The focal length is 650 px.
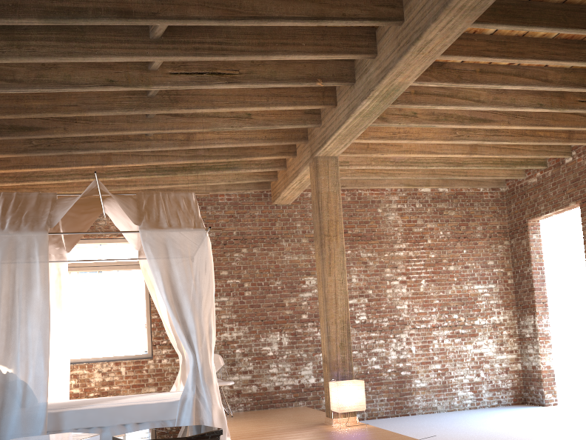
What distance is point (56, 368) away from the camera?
7.49 meters

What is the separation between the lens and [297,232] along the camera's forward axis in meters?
10.3

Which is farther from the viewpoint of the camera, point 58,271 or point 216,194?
point 216,194

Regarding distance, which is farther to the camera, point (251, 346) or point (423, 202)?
point (423, 202)

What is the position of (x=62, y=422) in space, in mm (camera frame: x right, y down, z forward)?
(-2070, 1819, 5757)

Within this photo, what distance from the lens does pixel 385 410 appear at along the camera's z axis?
10043mm

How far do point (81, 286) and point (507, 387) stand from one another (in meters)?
7.00

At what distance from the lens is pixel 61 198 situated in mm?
6901

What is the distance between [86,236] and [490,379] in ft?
22.3

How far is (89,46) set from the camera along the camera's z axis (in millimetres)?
5233

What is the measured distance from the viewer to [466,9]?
4607mm

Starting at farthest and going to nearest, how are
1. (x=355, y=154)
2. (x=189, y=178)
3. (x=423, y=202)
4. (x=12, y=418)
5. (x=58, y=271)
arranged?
(x=423, y=202), (x=189, y=178), (x=355, y=154), (x=58, y=271), (x=12, y=418)

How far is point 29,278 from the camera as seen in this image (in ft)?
19.4

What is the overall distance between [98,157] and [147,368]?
3.20 m

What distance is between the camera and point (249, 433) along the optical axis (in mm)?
6967

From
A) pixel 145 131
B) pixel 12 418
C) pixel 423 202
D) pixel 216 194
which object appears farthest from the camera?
pixel 423 202

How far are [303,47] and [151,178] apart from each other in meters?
4.26

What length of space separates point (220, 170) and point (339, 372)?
3.27m

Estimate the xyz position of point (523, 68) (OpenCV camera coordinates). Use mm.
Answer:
(2356, -1540, 6846)

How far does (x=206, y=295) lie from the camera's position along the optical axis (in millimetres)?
6286

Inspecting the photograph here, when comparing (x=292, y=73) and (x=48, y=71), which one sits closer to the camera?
(x=48, y=71)

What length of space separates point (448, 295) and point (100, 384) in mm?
5628

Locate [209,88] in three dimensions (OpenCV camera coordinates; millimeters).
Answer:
(-759, -1180, 6082)
